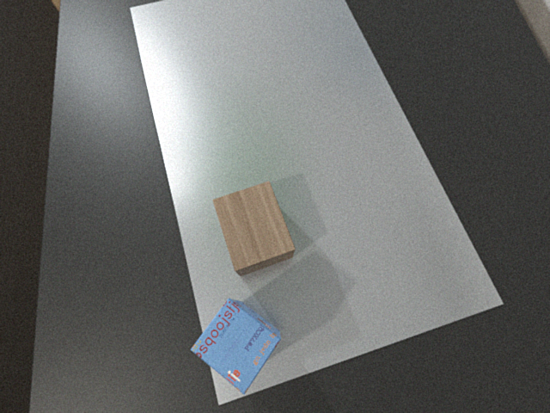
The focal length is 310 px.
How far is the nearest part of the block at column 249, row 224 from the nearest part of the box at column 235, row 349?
roughly 1 inch
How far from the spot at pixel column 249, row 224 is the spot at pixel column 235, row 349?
roughly 4 inches
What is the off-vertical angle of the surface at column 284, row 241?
roughly 90 degrees
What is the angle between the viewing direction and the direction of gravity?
roughly 19 degrees
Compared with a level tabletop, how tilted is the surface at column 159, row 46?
roughly 0 degrees
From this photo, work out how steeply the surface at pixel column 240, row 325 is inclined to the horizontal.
roughly 0 degrees
